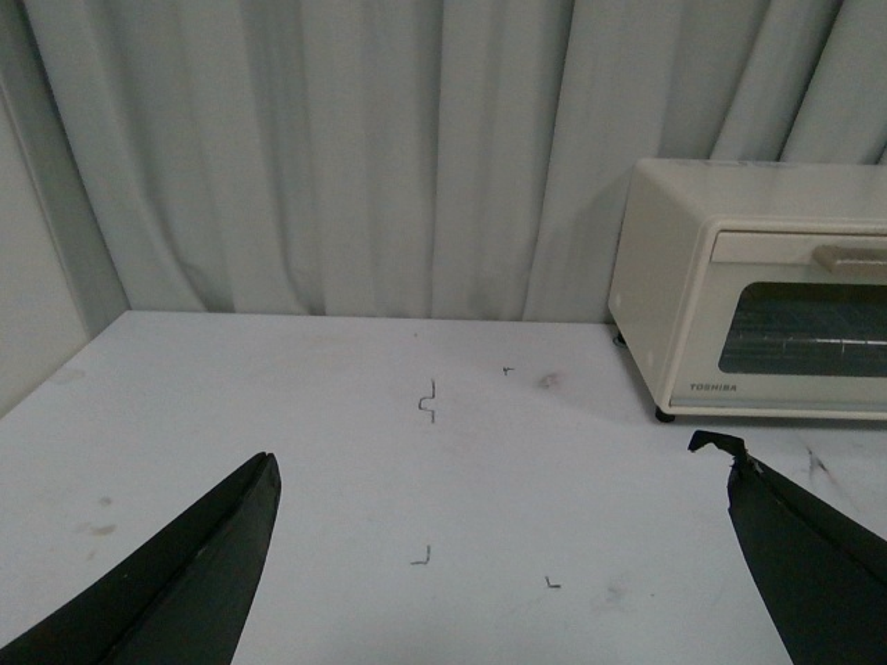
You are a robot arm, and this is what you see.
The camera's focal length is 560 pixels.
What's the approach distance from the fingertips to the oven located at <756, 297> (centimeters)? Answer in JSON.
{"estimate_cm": 31.0}
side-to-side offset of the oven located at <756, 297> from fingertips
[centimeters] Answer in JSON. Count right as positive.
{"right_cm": 23.5}
